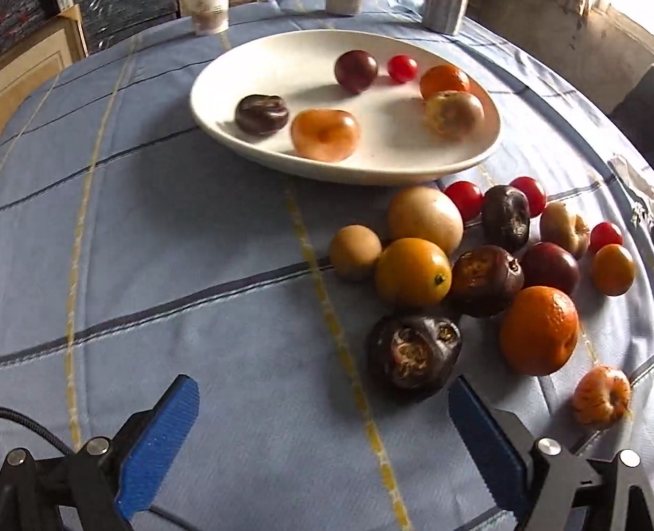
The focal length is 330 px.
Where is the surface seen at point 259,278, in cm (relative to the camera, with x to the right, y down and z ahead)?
(-3.7, 0.7, 17.7)

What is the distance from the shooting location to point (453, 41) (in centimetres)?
41.2

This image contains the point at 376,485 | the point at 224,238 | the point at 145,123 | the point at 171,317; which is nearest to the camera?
the point at 376,485

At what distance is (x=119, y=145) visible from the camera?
0.790 ft

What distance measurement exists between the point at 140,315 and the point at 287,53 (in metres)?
0.290

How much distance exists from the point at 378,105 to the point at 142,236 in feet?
0.706

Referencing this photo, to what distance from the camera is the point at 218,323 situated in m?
0.162

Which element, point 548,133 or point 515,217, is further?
point 548,133

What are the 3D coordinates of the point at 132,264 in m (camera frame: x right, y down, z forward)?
(-0.121, -0.003, 0.178)

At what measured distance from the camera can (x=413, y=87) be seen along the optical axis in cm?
28.4

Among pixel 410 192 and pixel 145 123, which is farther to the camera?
pixel 145 123

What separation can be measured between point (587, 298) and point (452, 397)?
16.3cm

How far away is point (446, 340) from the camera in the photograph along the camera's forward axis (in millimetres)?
140

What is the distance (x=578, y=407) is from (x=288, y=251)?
191mm

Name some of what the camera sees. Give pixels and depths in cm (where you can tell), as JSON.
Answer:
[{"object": "dark plum", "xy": [355, 70], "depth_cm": 24.1}, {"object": "paper cup", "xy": [206, 7]}, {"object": "dark shrivelled fruit", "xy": [414, 355], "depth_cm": 13.7}, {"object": "white oval plate", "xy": [243, 67], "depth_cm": 26.4}, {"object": "cherry tomato", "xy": [402, 69], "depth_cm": 27.0}]

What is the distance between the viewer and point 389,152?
0.729 ft

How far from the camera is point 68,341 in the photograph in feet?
0.487

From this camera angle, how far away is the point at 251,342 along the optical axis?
158 mm
